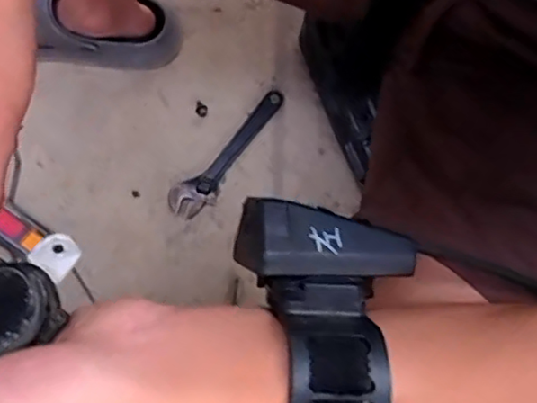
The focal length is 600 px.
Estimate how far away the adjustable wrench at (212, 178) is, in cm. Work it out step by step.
Edge pixels: (172, 213), (283, 102)
Actual size across the line of sight ≈ 19.1 cm
Apparent size = sqrt((283 - 172)^2 + (213 - 102)^2) = 157 px
Distance from the camera = focal length * actual size / apparent size = 600 * 19.1 / 157 = 73.0 cm
